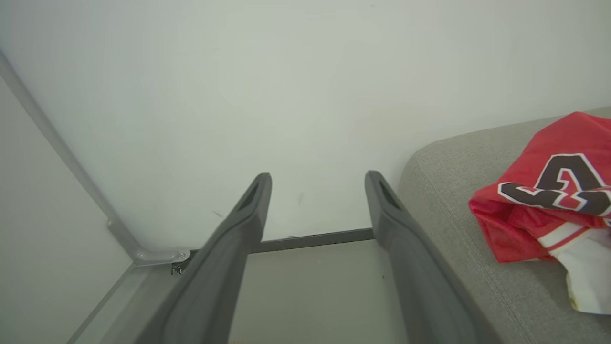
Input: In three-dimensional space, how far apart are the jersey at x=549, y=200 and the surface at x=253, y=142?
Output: 522 mm
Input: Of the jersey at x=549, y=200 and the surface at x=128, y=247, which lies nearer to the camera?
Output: the jersey at x=549, y=200
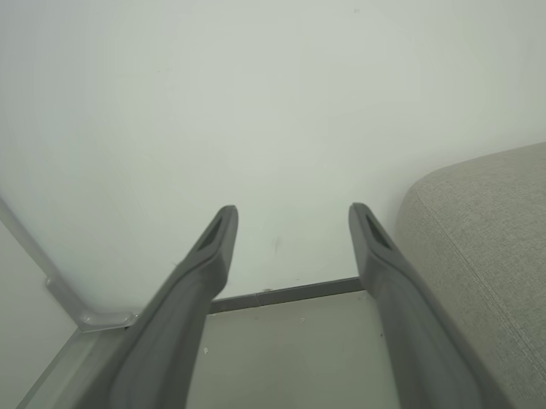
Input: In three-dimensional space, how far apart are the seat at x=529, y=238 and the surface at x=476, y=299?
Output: 79 mm
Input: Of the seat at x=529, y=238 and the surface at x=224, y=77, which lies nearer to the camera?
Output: the seat at x=529, y=238
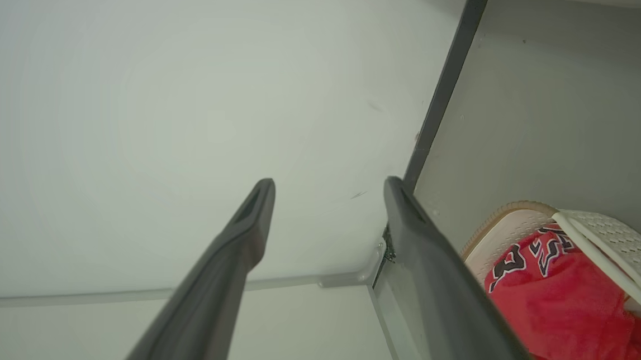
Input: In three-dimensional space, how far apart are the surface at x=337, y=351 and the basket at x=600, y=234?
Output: 687 mm
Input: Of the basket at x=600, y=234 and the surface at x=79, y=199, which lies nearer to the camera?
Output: the basket at x=600, y=234
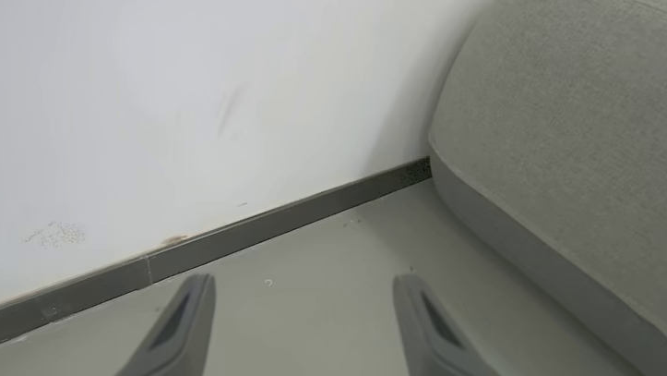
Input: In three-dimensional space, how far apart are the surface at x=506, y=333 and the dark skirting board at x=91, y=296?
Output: 454 mm
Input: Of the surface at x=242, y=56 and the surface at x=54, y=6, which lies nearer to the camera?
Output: the surface at x=54, y=6
